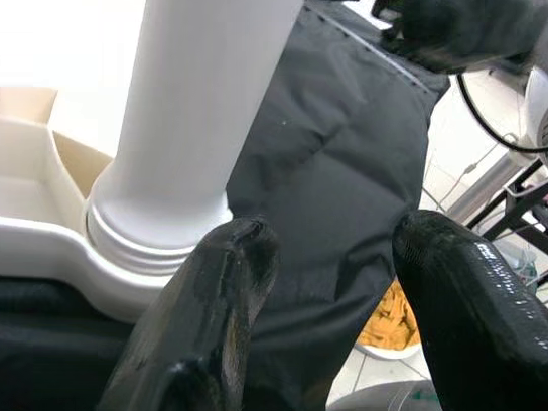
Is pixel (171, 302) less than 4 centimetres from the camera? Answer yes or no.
No
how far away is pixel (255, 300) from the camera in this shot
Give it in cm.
Its depth is about 8.9 centimetres.
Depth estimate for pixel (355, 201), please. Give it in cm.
32.9 centimetres.
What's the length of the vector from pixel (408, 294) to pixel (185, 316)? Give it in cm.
Somewhere around 5.3 centimetres.
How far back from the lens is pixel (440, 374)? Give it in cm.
7.4 centimetres.
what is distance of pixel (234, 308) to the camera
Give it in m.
Looks like 0.068 metres.
